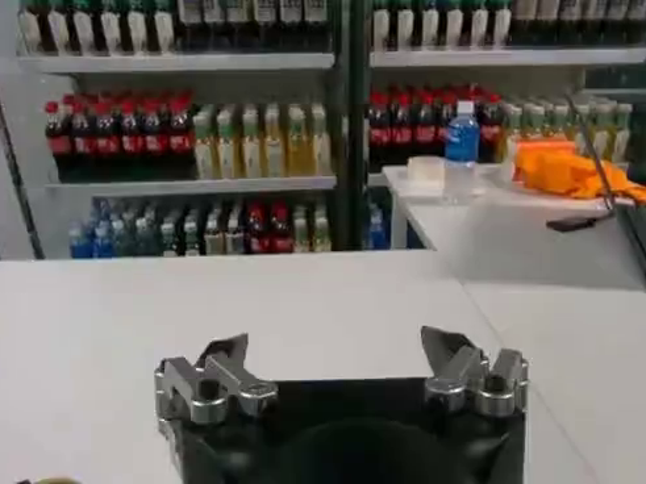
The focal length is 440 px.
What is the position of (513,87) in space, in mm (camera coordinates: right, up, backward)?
(701, 567, -1596)

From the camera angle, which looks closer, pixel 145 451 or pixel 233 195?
pixel 145 451

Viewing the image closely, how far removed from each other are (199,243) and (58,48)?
0.679 metres

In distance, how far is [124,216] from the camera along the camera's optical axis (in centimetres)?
145.7

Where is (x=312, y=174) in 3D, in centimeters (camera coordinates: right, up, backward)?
(-3.3, 21.1, -137.4)

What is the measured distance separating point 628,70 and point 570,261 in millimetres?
1156

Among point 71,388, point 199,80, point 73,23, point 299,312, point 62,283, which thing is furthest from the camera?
point 199,80

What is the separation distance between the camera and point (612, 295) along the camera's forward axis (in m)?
0.557

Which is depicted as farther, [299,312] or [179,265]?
[179,265]

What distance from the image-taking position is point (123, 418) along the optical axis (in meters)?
0.375

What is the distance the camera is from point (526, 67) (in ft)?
5.152

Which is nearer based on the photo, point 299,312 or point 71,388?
point 71,388

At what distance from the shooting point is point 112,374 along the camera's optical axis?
16.88 inches

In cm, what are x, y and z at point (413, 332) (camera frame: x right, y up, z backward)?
(10.2, -10.2, -48.8)

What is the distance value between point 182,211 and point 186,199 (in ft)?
0.219

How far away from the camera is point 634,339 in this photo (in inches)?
18.44

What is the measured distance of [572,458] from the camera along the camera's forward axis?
0.329 metres

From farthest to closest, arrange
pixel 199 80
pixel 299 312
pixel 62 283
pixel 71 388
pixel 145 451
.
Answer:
pixel 199 80 → pixel 62 283 → pixel 299 312 → pixel 71 388 → pixel 145 451

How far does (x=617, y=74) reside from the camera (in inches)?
57.16

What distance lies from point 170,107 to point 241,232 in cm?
43.3

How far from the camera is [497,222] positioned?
807 millimetres

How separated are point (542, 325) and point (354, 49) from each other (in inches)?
35.20

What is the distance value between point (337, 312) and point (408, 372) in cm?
13.0
